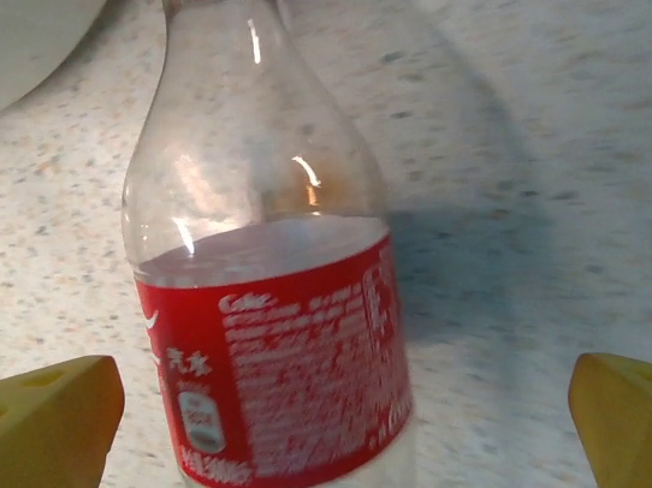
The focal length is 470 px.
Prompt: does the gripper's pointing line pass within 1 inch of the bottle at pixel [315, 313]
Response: yes

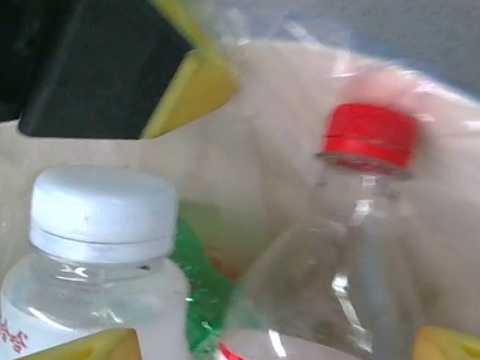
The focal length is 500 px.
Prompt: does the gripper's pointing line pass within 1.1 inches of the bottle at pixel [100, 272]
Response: no

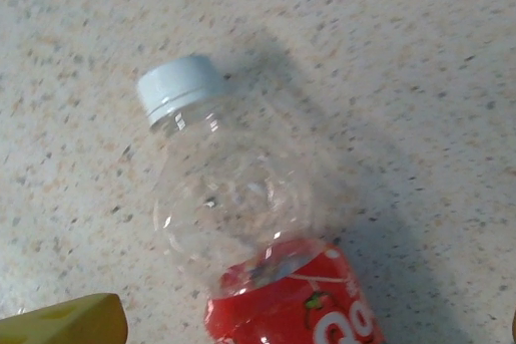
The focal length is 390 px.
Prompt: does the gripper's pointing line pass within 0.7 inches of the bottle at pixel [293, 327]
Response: no

